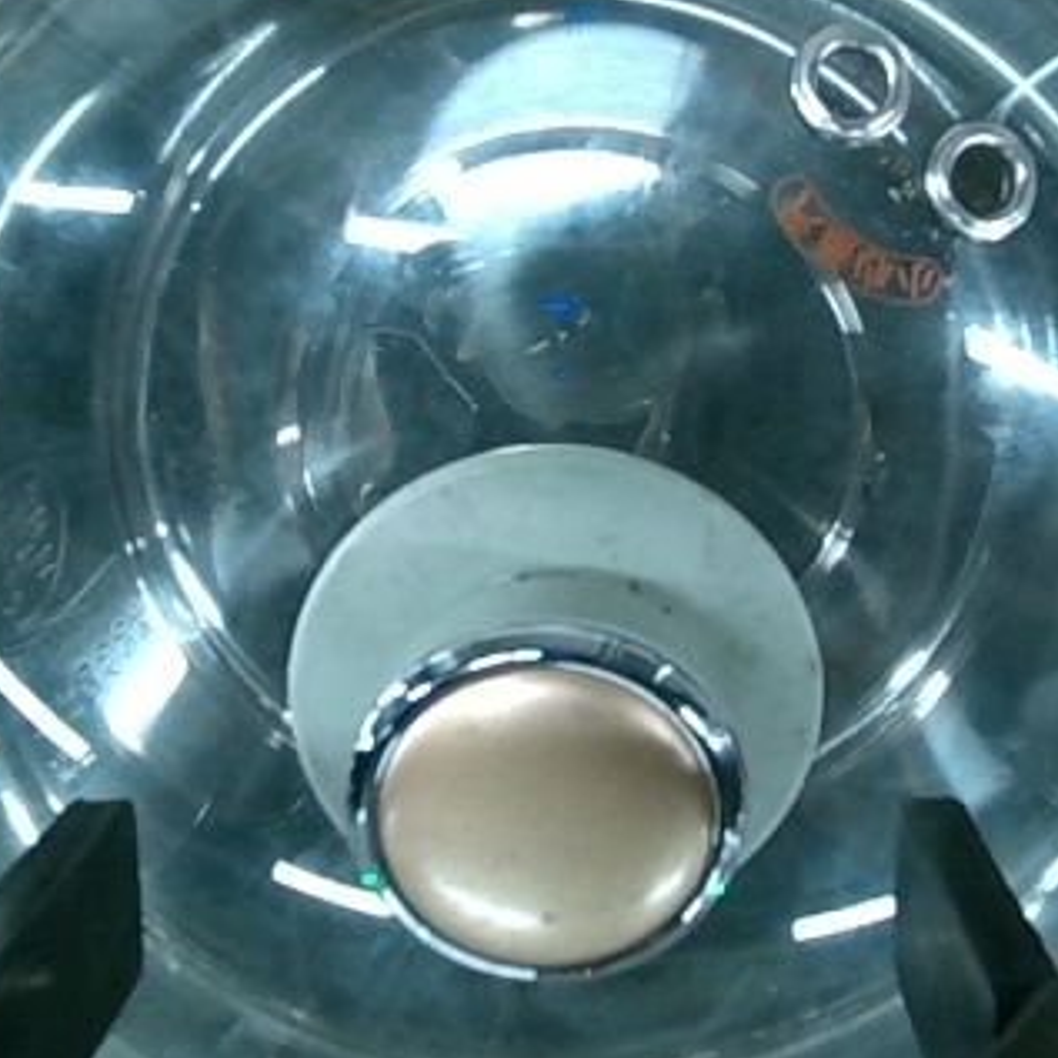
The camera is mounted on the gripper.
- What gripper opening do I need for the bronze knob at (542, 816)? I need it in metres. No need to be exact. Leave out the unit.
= 0.04
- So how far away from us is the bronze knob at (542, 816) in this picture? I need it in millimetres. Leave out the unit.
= 143
